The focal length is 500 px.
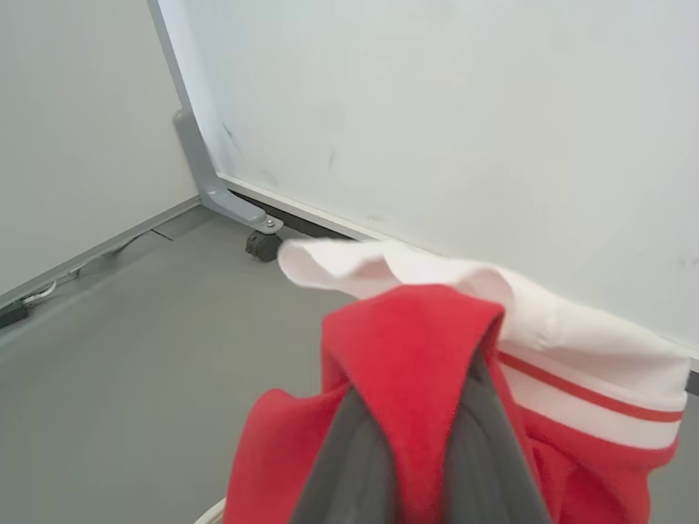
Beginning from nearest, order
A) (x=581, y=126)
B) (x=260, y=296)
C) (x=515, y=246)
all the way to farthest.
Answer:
(x=581, y=126)
(x=515, y=246)
(x=260, y=296)

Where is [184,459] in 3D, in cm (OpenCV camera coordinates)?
(-21.0, 25.5, 65.7)

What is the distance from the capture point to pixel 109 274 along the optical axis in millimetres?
1007

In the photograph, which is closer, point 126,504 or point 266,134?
point 126,504

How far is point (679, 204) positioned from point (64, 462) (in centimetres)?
82.3

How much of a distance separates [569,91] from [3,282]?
878 millimetres

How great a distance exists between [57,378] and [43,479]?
0.182m

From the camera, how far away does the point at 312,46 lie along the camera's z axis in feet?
2.423

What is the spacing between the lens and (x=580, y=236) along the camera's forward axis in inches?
22.91

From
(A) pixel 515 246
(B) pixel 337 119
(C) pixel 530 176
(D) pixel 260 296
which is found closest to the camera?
(C) pixel 530 176

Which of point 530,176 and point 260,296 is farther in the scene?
point 260,296

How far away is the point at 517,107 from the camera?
56.0cm

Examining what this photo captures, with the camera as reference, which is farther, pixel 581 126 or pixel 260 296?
pixel 260 296

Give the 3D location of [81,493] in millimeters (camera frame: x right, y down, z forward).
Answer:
(-330, 289, 645)

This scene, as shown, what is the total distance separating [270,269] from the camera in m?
0.927

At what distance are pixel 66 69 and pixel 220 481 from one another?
63.8 centimetres

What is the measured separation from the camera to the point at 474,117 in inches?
23.87

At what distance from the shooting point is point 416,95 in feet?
2.141

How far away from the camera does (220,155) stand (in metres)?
1.057

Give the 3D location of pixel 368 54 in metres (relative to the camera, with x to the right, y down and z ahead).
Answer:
(0.028, -0.276, 0.674)

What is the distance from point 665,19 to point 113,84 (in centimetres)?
79.5

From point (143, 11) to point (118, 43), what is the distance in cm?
6.5

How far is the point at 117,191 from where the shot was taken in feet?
3.021
